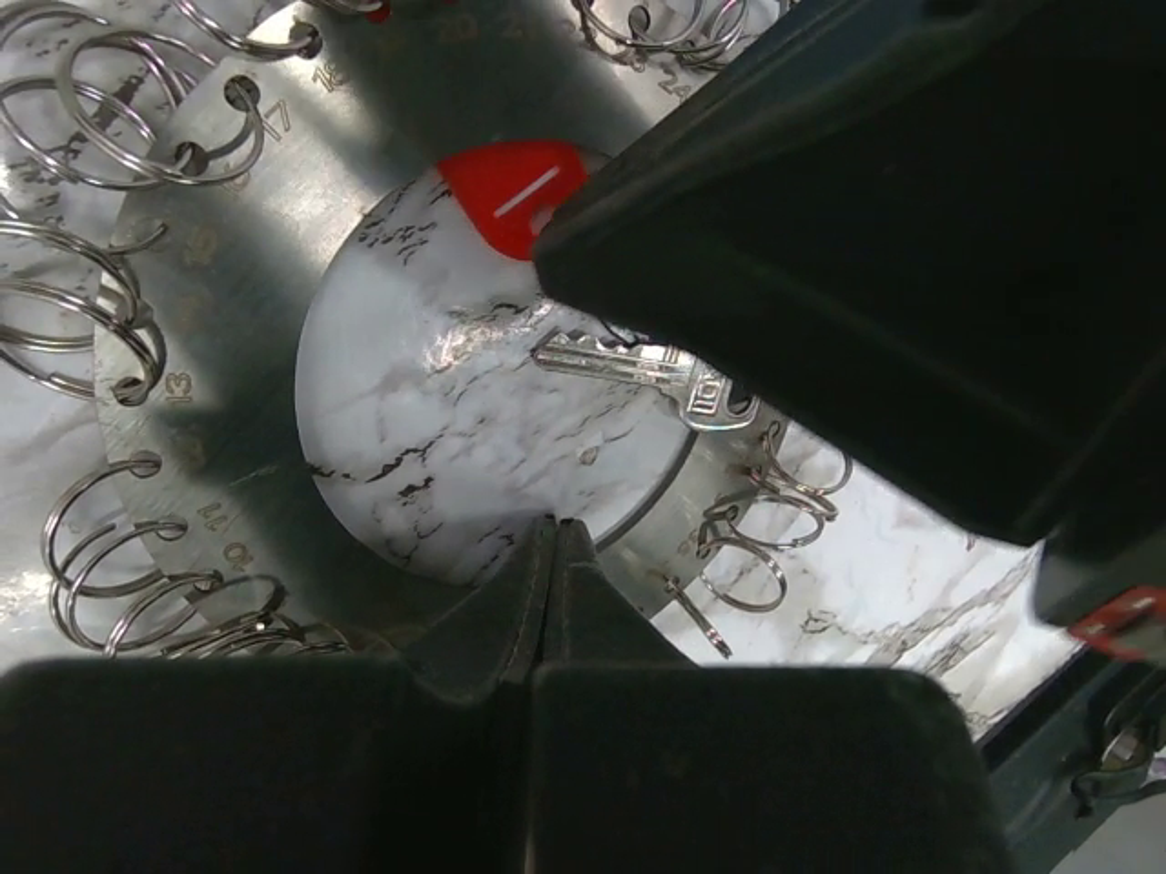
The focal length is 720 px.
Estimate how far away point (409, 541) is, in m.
0.139
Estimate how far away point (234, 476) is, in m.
0.118
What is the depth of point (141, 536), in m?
0.115
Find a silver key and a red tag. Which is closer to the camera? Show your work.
Silver key: pixel (702, 392), depth ≈ 15.9 cm
Red tag: pixel (507, 186), depth ≈ 12.2 cm
Comparison: 12.2 < 15.9
Answer: red tag
